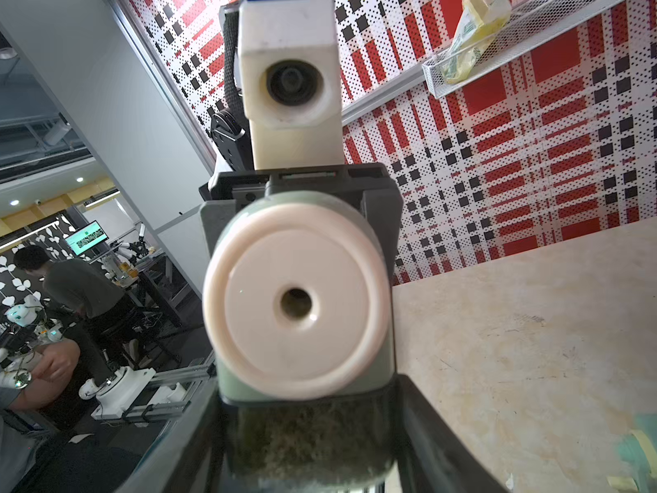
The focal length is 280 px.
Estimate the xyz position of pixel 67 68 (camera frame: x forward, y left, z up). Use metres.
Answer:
(0.661, 0.687, 0.435)

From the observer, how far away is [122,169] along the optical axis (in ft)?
2.57

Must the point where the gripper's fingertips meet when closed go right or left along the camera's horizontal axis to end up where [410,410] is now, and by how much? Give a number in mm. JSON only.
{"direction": "right", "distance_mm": 28}

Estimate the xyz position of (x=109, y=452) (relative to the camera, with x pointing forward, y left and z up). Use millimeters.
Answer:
(731, 617, -538)

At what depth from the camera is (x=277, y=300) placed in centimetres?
6.9

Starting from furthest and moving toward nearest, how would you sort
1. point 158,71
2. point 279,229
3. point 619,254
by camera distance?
1. point 158,71
2. point 619,254
3. point 279,229

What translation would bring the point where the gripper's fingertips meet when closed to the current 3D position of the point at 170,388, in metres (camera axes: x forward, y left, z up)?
(0.720, 0.481, -0.358)

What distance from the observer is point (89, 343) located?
0.77 metres

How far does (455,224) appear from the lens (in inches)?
27.96

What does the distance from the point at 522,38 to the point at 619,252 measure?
398 millimetres

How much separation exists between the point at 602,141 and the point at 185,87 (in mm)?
906

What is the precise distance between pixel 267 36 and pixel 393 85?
1.853 feet

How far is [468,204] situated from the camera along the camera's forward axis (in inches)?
26.82

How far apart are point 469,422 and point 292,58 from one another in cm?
49.9

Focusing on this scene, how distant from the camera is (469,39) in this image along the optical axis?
44.3cm

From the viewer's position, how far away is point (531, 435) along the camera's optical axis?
1.265 ft

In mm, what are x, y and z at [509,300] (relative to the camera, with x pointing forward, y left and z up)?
(568, -347, -96)

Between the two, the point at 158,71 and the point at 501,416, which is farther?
the point at 158,71

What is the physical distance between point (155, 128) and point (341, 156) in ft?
2.62

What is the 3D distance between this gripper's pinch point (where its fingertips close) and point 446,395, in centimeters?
46.0

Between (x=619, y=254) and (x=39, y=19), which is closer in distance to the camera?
(x=619, y=254)

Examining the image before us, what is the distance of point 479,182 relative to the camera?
655mm

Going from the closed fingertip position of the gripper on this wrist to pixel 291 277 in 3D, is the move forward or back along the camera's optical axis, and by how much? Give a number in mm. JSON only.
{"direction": "back", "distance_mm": 28}

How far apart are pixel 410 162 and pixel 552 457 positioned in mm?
521

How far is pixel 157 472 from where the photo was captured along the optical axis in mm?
56

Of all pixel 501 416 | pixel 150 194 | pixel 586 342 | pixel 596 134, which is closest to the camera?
pixel 501 416

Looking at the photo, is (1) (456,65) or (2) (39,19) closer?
(1) (456,65)
